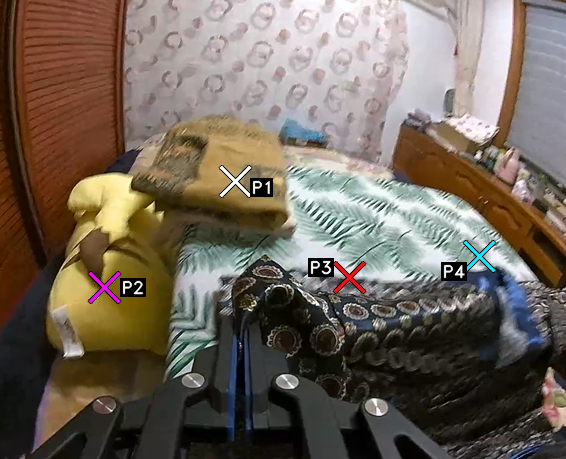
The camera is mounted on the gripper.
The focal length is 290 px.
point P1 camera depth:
35 cm
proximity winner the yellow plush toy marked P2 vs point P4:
the yellow plush toy marked P2
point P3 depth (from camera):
34 cm
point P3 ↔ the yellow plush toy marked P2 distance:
33 cm
